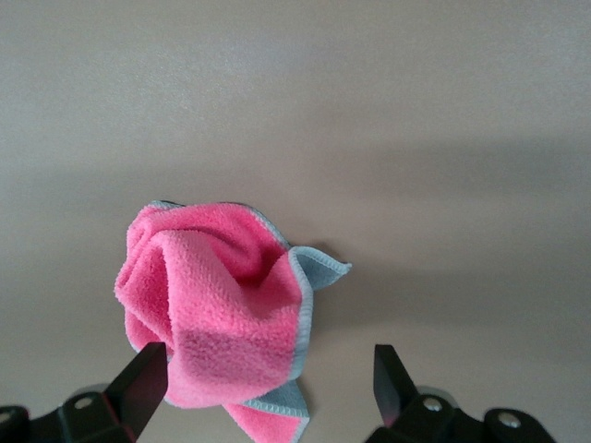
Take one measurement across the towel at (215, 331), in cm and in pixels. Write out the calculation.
Physical size ~ 11.1 cm
Opposite edges: (195, 407), (250, 207)
Apparent size = sqrt((250 - 195)**2 + (407 - 207)**2) = 207 px
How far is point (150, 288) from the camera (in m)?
0.209
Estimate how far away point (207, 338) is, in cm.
15.5
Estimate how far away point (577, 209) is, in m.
0.197
